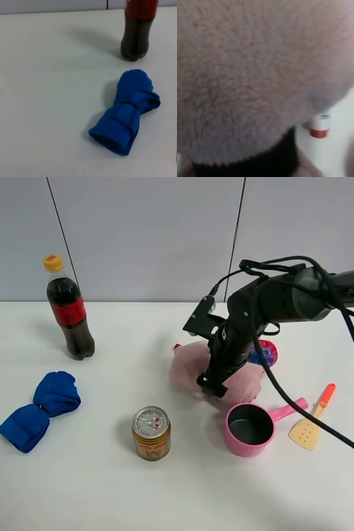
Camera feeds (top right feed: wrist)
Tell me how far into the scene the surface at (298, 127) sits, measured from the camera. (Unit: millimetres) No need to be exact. 157
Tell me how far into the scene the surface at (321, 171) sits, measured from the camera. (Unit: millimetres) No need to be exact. 166
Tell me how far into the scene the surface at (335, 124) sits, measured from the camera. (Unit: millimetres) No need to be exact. 162
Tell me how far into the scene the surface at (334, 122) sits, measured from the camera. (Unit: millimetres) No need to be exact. 162
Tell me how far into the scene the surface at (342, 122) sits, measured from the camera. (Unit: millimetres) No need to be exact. 162
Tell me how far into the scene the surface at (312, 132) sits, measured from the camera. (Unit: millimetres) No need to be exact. 158
